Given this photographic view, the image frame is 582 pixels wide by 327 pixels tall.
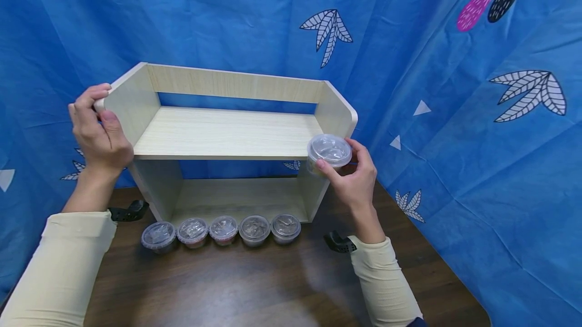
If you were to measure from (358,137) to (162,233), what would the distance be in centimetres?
66.0

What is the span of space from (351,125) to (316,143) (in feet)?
0.267

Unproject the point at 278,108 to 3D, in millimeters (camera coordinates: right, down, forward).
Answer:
(-38, -176, 605)

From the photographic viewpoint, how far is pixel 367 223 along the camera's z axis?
0.343 meters

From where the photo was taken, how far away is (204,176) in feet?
2.296

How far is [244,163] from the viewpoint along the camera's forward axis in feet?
2.337

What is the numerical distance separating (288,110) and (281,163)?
0.227 metres

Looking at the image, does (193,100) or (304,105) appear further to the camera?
(304,105)

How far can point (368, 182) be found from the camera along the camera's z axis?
0.345m

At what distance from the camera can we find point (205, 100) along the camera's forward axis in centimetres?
50.6

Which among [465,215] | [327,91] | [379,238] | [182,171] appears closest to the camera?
[379,238]

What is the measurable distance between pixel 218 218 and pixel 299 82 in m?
0.425

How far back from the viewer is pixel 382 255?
0.337m

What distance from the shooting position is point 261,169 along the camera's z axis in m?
0.737

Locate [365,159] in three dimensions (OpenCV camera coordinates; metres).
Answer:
(0.123, -0.007, 0.347)

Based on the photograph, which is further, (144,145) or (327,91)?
(327,91)

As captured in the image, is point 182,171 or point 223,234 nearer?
point 223,234

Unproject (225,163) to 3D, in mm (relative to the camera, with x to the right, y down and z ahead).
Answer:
(-218, -2, 692)

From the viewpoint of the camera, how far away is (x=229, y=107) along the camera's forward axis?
542 millimetres

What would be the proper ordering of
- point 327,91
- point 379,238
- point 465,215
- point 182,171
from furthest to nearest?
point 182,171
point 465,215
point 327,91
point 379,238

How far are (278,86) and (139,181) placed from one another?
368 millimetres

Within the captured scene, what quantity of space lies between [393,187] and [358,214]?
52.2 cm

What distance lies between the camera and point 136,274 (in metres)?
0.455
